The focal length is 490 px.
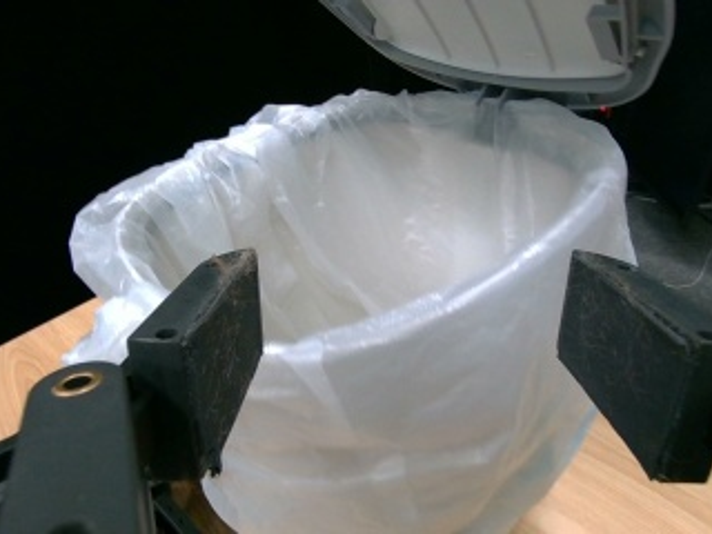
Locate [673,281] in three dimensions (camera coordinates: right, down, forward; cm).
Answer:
(96.7, 4.4, 143.3)

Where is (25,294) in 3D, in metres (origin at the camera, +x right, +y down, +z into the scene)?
(-0.549, 0.046, 0.819)

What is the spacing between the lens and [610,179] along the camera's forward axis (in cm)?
18.5

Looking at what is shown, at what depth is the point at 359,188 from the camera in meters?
0.305

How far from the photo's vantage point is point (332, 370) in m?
0.130

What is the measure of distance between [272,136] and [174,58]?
0.728 m

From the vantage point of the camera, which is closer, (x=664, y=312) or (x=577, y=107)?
(x=664, y=312)

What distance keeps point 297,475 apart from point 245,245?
136 mm

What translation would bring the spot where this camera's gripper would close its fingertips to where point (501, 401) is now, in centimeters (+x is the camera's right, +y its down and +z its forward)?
(3.2, 3.5, 3.5)

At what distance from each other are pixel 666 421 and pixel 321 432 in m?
0.092

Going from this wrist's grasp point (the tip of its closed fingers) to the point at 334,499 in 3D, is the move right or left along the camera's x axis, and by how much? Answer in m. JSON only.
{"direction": "left", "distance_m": 0.020}

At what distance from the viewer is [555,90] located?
22.4cm

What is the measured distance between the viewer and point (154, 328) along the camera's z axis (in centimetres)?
7.1

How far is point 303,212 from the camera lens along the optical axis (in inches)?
11.46

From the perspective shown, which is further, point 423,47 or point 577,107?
point 423,47

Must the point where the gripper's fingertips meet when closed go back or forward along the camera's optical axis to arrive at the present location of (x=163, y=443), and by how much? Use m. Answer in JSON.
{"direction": "back", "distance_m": 0.040}

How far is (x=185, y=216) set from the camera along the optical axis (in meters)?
0.242

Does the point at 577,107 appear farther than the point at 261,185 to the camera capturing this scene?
No

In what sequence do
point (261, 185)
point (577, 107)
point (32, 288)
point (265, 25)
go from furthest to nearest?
1. point (265, 25)
2. point (32, 288)
3. point (261, 185)
4. point (577, 107)

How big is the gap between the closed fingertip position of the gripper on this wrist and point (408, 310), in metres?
0.026

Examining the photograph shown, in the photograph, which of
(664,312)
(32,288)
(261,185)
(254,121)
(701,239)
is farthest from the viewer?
(701,239)

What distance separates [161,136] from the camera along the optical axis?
90.4 centimetres

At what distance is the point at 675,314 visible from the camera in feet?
0.238

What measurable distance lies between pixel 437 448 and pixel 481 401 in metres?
0.020

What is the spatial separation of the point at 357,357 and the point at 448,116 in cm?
19.5

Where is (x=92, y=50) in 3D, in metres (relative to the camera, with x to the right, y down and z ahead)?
(-0.422, -0.348, 0.785)

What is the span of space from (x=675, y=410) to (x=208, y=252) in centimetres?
21.9
